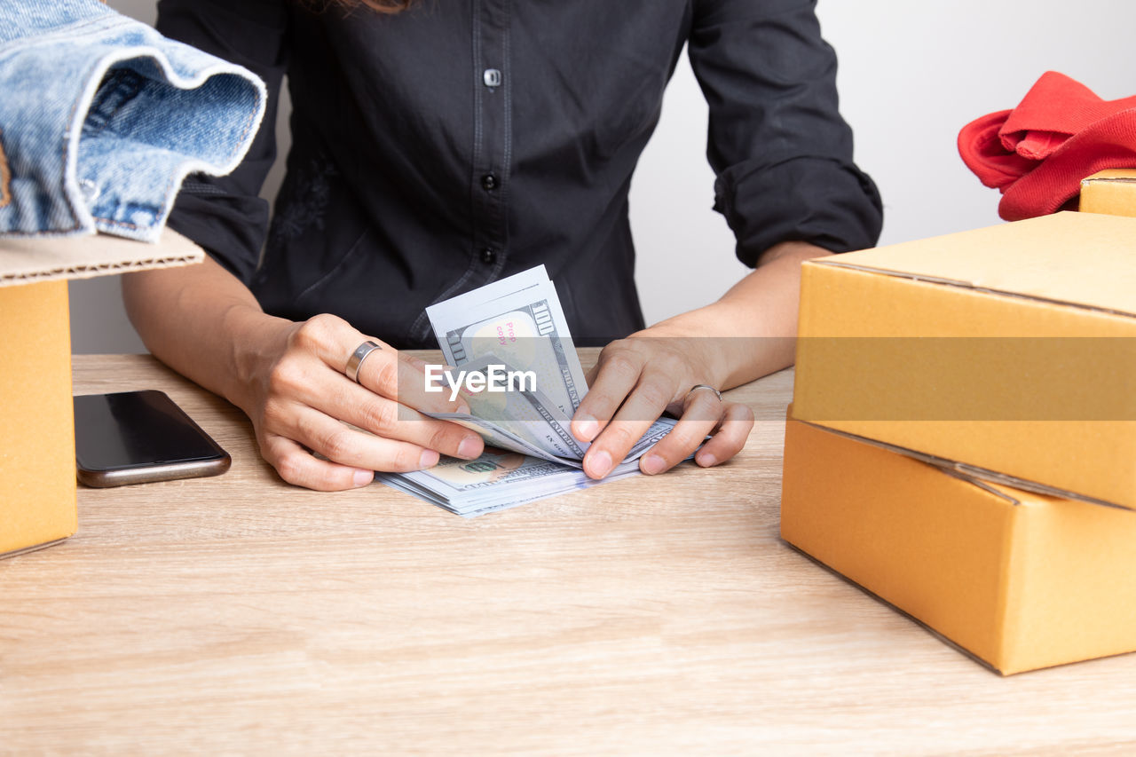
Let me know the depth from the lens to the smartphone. Estimated at 67.0 centimetres.
